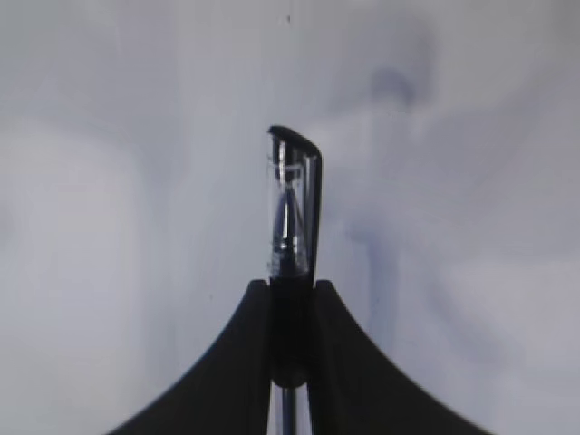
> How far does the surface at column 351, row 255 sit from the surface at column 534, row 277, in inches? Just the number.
3.1
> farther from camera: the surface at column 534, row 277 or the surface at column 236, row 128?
surface at column 534, row 277
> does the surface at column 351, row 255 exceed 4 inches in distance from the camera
Yes.
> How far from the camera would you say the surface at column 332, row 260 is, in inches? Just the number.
6.9
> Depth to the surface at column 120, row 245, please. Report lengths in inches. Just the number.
6.6
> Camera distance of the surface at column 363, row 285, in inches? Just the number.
7.1
